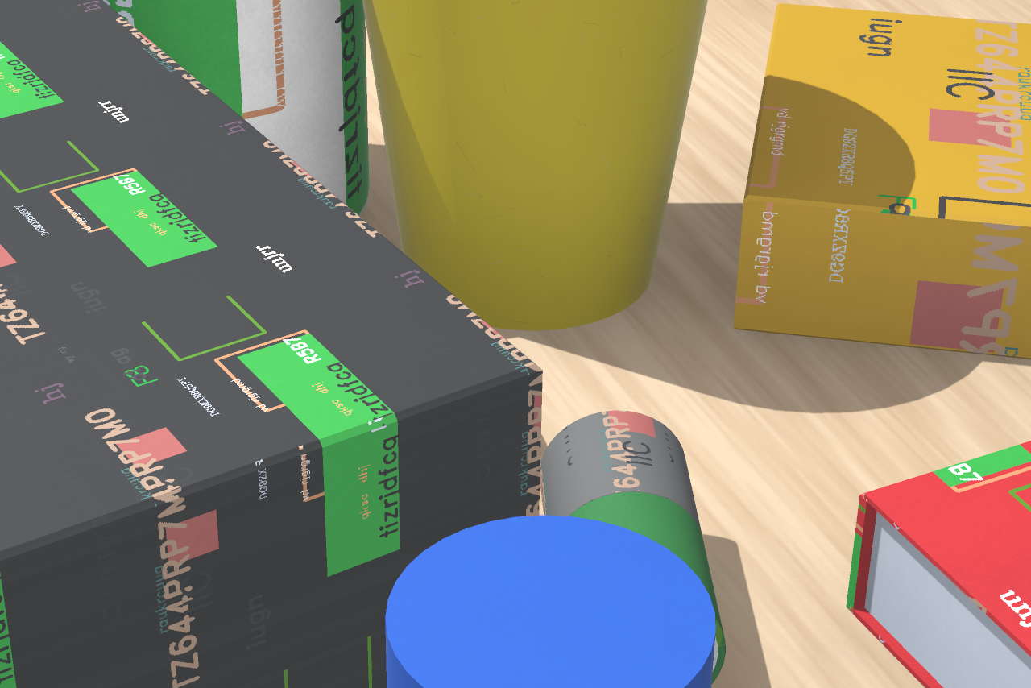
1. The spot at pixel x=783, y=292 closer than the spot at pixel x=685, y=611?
no
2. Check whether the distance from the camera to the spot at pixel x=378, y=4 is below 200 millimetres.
no
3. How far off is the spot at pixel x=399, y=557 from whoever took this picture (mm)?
298 millimetres
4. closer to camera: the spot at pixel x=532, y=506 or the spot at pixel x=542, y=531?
the spot at pixel x=542, y=531
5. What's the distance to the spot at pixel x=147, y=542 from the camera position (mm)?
272 millimetres
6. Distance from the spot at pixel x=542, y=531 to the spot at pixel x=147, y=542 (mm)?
76 millimetres
